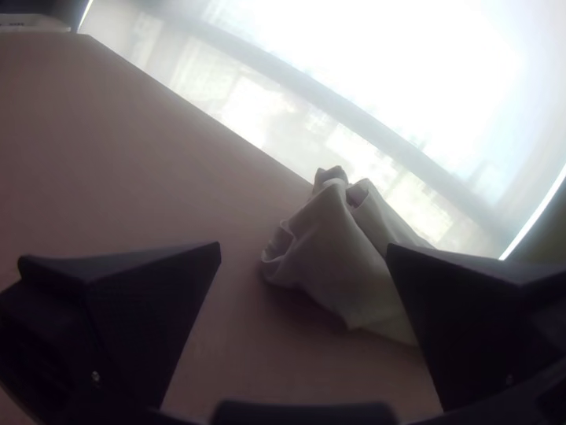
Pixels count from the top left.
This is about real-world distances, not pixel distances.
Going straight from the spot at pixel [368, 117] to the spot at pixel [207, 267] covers 63 cm.
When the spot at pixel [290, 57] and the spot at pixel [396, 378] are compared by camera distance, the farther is the spot at pixel [290, 57].
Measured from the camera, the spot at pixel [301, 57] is 62 cm away.
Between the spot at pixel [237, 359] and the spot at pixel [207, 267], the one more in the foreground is the spot at pixel [207, 267].
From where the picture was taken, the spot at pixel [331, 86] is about 62 cm away.
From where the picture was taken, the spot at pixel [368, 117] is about 62 cm away.
